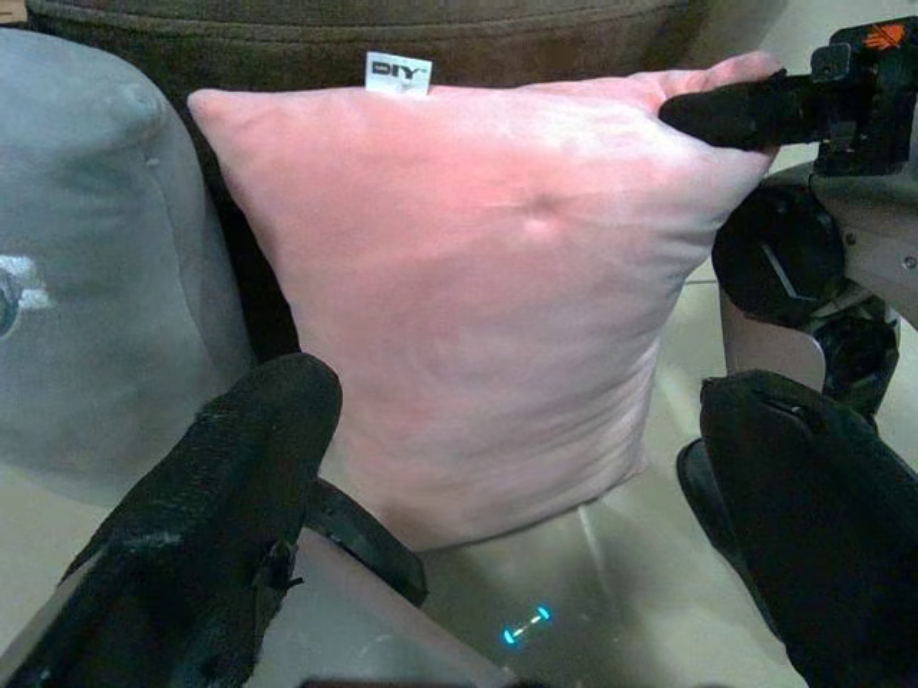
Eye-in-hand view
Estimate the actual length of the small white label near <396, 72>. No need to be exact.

3 cm

